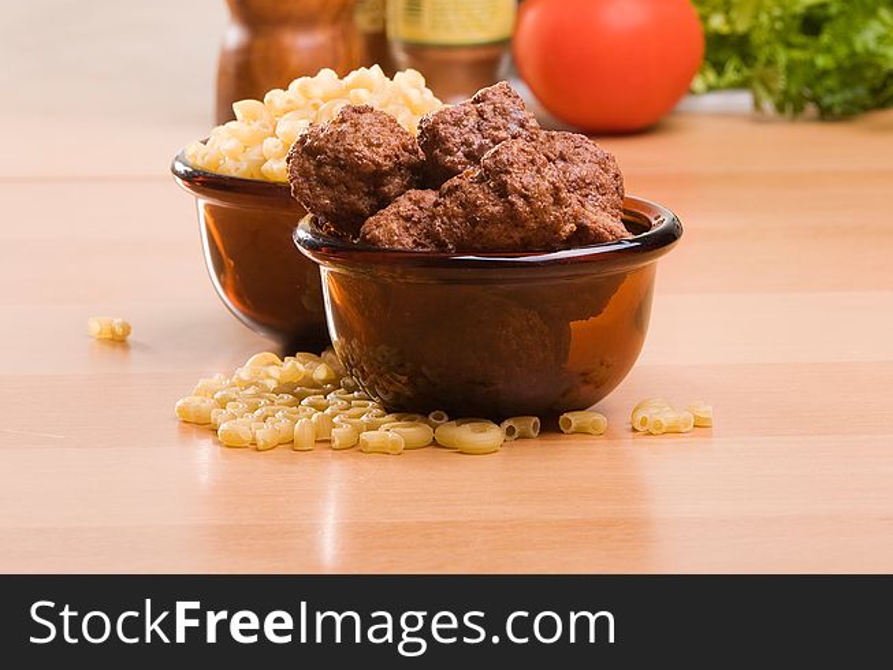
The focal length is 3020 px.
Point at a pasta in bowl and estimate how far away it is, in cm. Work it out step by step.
Location: (267, 198)
Edge pixels: (229, 308), (330, 70)
Size in pixels = √((330 − 229)² + (308 − 70)²) = 259 px
True size ≈ 8.3 cm
Depth = focal length × true size / size in pixels = 3020 × 8.3 / 259 = 96.8 cm
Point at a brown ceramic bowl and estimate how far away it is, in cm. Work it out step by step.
Location: (491, 320)
Edge pixels: (330, 328), (650, 309)
Size in pixels = √((650 − 330)² + (328 − 309)²) = 321 px
True size ≈ 9.4 cm
Depth = focal length × true size / size in pixels = 3020 × 9.4 / 321 = 88.4 cm
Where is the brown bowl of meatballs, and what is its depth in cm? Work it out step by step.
Location: (477, 259)
Edge pixels: (289, 177), (644, 330)
Size in pixels = √((644 − 289)² + (330 − 177)²) = 387 px
True size ≈ 11.3 cm
Depth = focal length × true size / size in pixels = 3020 × 11.3 / 387 = 88.2 cm
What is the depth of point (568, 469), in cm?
87.7
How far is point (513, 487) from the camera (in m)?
0.86
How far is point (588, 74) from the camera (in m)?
1.29
